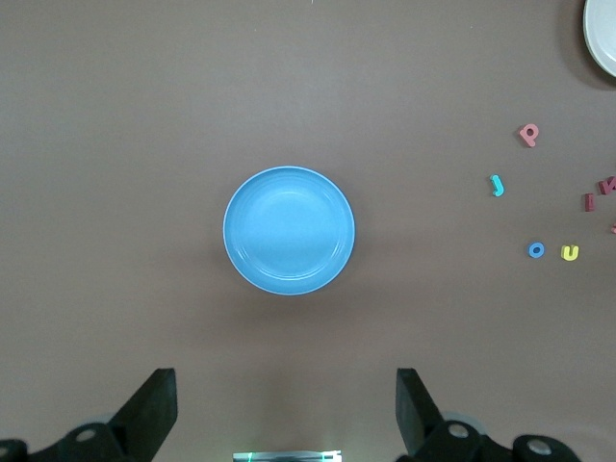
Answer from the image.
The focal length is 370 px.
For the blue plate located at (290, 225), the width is 19.7 centimetres.
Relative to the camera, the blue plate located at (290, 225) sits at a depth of 57.8 centimetres.
